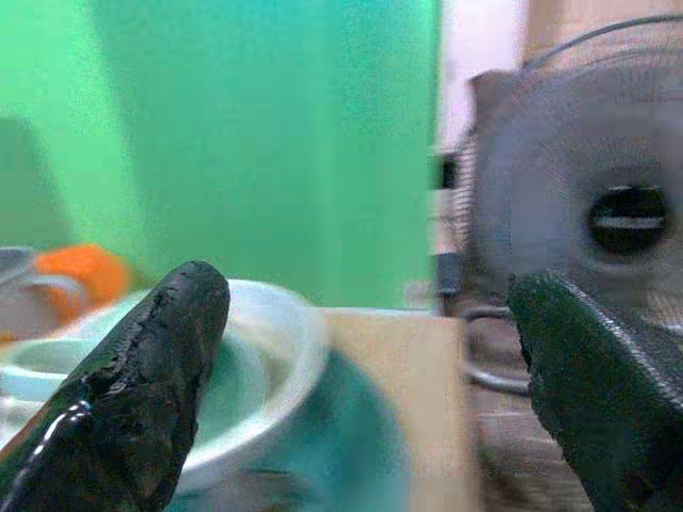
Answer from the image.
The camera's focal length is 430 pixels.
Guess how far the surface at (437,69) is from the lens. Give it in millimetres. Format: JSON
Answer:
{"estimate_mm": 300}
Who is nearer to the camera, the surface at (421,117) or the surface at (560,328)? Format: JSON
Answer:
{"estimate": "surface at (560,328)"}
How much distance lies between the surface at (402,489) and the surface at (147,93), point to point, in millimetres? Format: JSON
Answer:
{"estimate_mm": 330}
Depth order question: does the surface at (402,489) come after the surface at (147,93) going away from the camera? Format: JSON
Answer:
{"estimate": false}
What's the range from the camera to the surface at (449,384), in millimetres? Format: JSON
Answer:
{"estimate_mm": 297}
